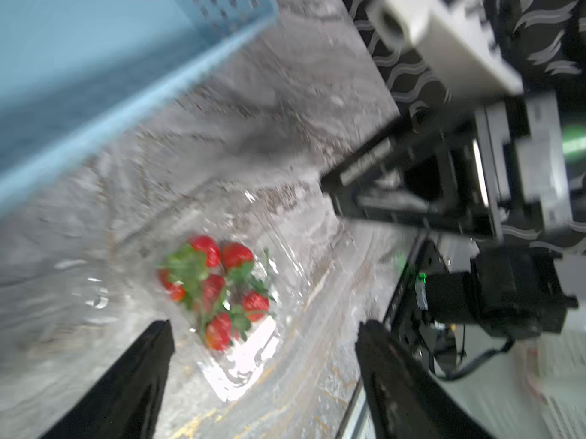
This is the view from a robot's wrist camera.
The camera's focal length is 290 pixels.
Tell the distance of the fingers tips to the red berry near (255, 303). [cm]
14.3 cm.
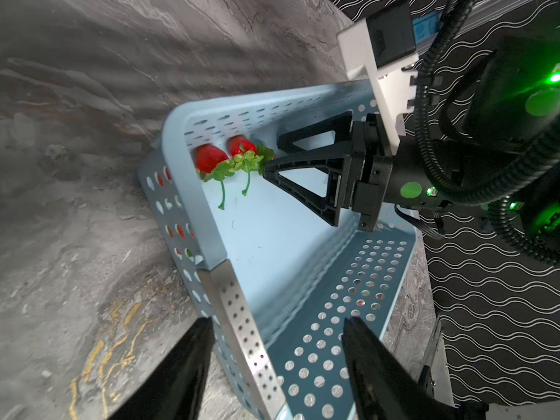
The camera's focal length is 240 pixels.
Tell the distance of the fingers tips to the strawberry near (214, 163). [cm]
12.5 cm.
